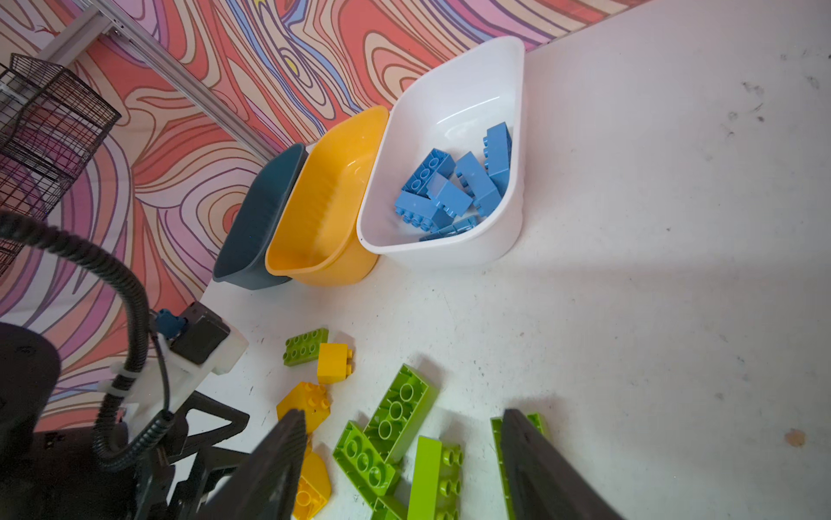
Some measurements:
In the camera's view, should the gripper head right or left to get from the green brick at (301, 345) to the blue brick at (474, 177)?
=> right
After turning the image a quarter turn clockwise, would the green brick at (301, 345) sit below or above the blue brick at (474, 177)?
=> above
